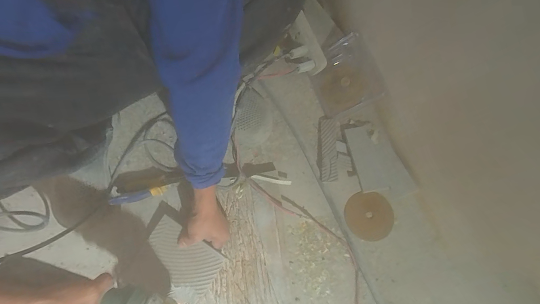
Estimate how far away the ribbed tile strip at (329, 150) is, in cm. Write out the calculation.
Edges: (329, 118), (329, 181)
True size: about 14.1 cm
Apparent size = 181 - 118 = 63 px
Focal length: about 250 px
Distance = focal length * true size / apparent size = 250 * 14.1 / 63 = 56.0 cm
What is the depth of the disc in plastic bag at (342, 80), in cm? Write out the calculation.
Edges: (331, 44), (360, 106)
True size: about 16.1 cm
Apparent size = sqrt((360 - 331)^2 + (106 - 44)^2) = 68 px
Distance = focal length * true size / apparent size = 250 * 16.1 / 68 = 59.2 cm
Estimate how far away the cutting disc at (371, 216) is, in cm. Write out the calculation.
Edges: (344, 216), (394, 216)
True size: about 10.8 cm
Apparent size = 394 - 344 = 50 px
Distance = focal length * true size / apparent size = 250 * 10.8 / 50 = 54.0 cm
